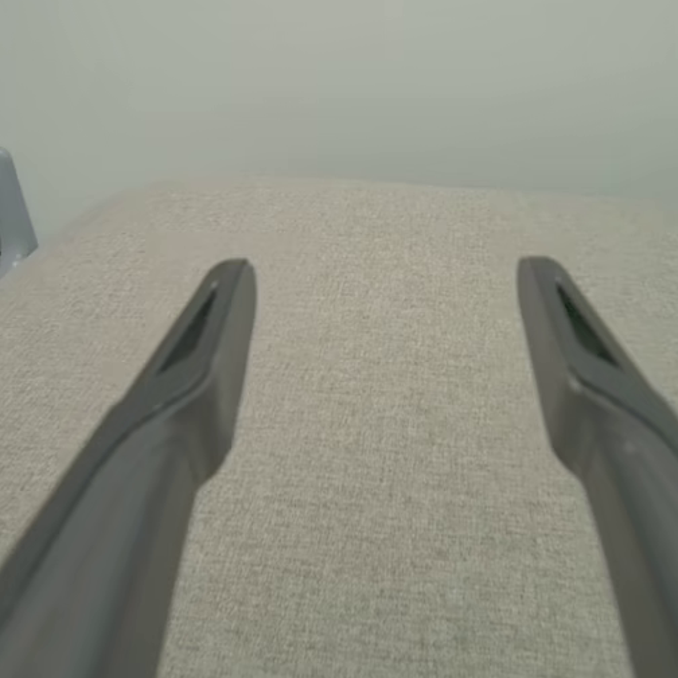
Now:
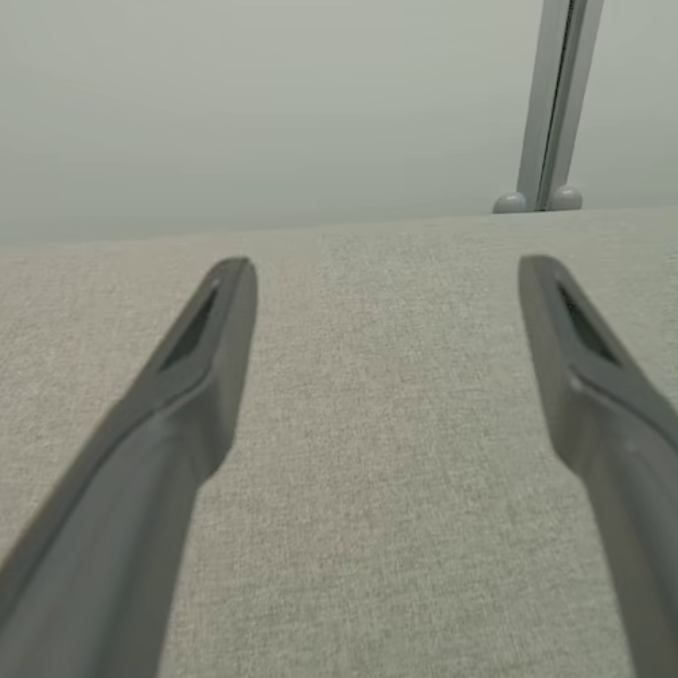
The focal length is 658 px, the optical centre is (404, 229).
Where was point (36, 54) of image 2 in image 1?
[355, 27]
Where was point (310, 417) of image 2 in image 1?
[633, 328]
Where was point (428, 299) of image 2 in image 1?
out of view
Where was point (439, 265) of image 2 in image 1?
out of view
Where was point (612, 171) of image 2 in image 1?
out of view
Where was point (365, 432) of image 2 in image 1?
out of view
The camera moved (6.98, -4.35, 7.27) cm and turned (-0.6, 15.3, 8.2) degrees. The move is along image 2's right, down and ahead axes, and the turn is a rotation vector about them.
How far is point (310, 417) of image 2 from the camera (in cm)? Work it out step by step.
Same point in image 1: (633, 328)
Lens distortion: small
Corrected for the turn = (633, 328) rotated by (0.6, -15.3, -8.2) degrees = (460, 296)
Shift in x = 460 - 310 = 150 px
Pixels from centre = 460 - 404 = 56 px
Depth = (focal length * move right - pixels from centre * move ahead) / shift = (658 * 6.98 - 56 * 7.27) / 150 = (4592.84 - 407.12) / 150 = 4185.72 / 150 = 27.9 cm
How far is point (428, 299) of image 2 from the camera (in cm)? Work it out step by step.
Same point in image 1: out of view, so can't triangulate
Estimated depth ~ 35.8 cm
